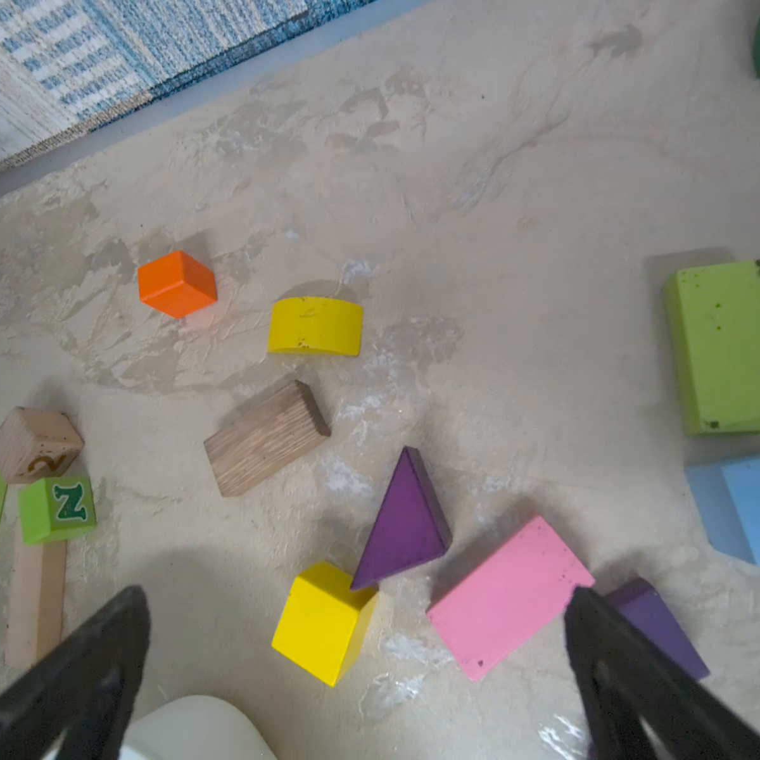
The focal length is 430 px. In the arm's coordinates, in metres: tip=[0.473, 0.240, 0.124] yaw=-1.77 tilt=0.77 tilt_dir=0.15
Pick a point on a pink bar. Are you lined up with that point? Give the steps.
Pink bar: at (506, 596)
Spot straight below the gripper: (424, 567)
Error right in the image ~ 0.030 m
Error up in the image ~ -0.010 m
Image right, in the arm's axes = (cos(yaw), sin(yaw)) = (cos(-1.77), sin(-1.77)) = (-0.198, -0.980)
Image up, in the arm's axes = (-sin(yaw), cos(yaw)) = (0.980, -0.198)
Move = error right * image right + error up * image up = 0.030 * (-0.198, -0.980) + (-0.010) * (0.980, -0.198) = (-0.016, -0.027) m
Goal = tip + move = (0.473, 0.240) + (-0.016, -0.027) = (0.457, 0.213) m
Distance to move = sqrt((-0.016)**2 + (-0.027)**2) = 0.031 m
Lined up (within 0.02 m)? 0.031 >= 0.02, so no
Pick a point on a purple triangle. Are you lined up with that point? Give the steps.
Purple triangle: at (405, 520)
Spot straight below the gripper: (424, 567)
Error right in the image ~ -0.007 m
Error up in the image ~ 0.017 m
Image right, in the arm's axes = (cos(yaw), sin(yaw)) = (cos(-1.77), sin(-1.77)) = (-0.198, -0.980)
Image up, in the arm's axes = (-sin(yaw), cos(yaw)) = (0.980, -0.198)
Move = error right * image right + error up * image up = -0.007 * (-0.198, -0.980) + 0.017 * (0.980, -0.198) = (0.018, 0.003) m
Goal = tip + move = (0.473, 0.240) + (0.018, 0.003) = (0.491, 0.243) m
Distance to move = sqrt(0.018**2 + 0.003**2) = 0.018 m
Lined up (within 0.02 m)? 0.018 < 0.02, so yes
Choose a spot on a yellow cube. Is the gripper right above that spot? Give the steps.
Yellow cube: at (325, 621)
Spot straight below the gripper: (424, 567)
Error right in the image ~ -0.042 m
Error up in the image ~ -0.021 m
Image right, in the arm's axes = (cos(yaw), sin(yaw)) = (cos(-1.77), sin(-1.77)) = (-0.198, -0.980)
Image up, in the arm's axes = (-sin(yaw), cos(yaw)) = (0.980, -0.198)
Move = error right * image right + error up * image up = -0.042 * (-0.198, -0.980) + (-0.021) * (0.980, -0.198) = (-0.012, 0.045) m
Goal = tip + move = (0.473, 0.240) + (-0.012, 0.045) = (0.461, 0.285) m
Distance to move = sqrt((-0.012)**2 + 0.045**2) = 0.047 m
Lined up (within 0.02 m)? 0.047 >= 0.02, so no
